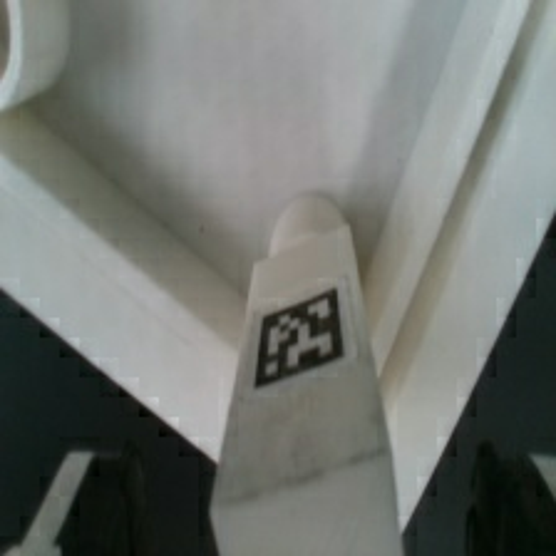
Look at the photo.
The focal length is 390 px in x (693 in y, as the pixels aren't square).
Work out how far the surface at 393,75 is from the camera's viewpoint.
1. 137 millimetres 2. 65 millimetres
1
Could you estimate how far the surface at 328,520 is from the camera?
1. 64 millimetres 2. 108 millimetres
1
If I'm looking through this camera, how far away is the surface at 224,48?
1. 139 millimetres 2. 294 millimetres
1
